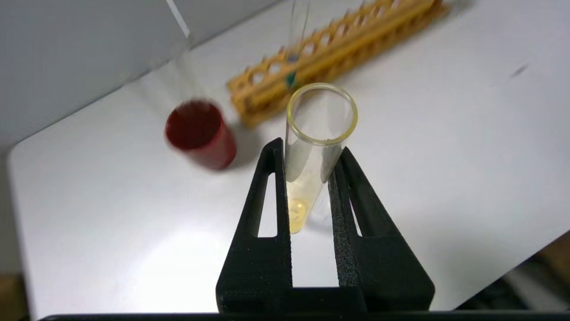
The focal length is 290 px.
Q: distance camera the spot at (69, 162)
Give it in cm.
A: 49.6 cm
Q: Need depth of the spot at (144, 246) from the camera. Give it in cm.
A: 42.3 cm
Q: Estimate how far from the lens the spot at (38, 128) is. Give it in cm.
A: 52.3 cm
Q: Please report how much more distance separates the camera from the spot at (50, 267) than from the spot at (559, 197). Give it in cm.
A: 6.6 cm
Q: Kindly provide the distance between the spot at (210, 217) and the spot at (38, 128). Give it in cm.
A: 38.3 cm
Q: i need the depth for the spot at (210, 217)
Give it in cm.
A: 42.4 cm
